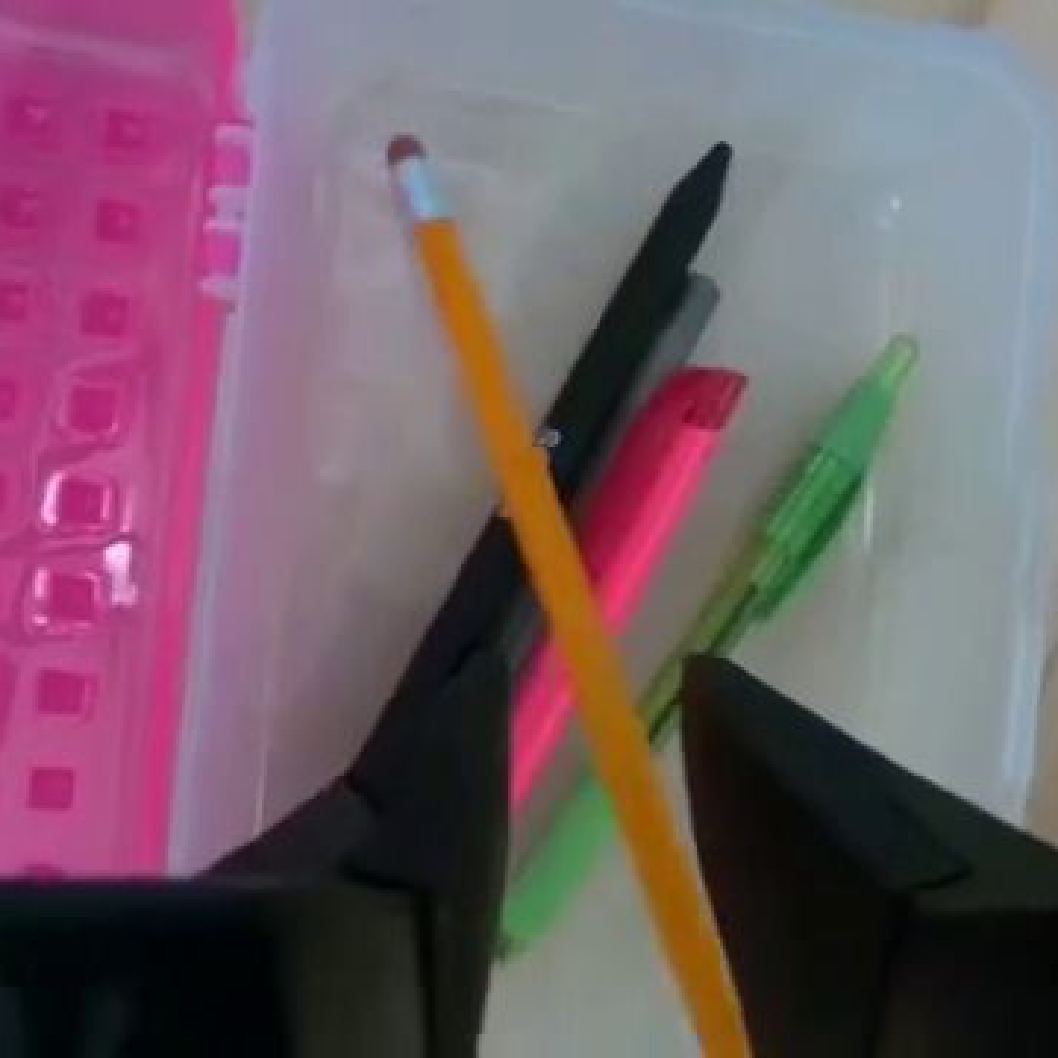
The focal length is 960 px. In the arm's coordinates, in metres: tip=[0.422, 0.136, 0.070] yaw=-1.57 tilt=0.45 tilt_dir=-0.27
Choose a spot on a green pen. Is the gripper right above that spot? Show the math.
Green pen: at (806, 515)
Spot straight below the gripper: (532, 676)
Offset right in the image ≈ 0.051 m
Offset up in the image ≈ 0.028 m
Image right, in the arm's axes = (cos(yaw), sin(yaw)) = (cos(-1.57), sin(-1.57)) = (0.001, -1.000)
Image up, in the arm's axes = (-sin(yaw), cos(yaw)) = (1.000, 0.001)
Move = offset right * image right + offset up * image up = 0.051 * (0.001, -1.000) + 0.028 * (1.000, 0.001) = (0.028, -0.051) m
Goal = tip + move = (0.422, 0.136) + (0.028, -0.051) = (0.450, 0.085) m
Distance to move = sqrt(0.028^2 + (-0.051)^2) = 0.058 m
Lined up (within 0.02 m)? 0.058 >= 0.02, so no
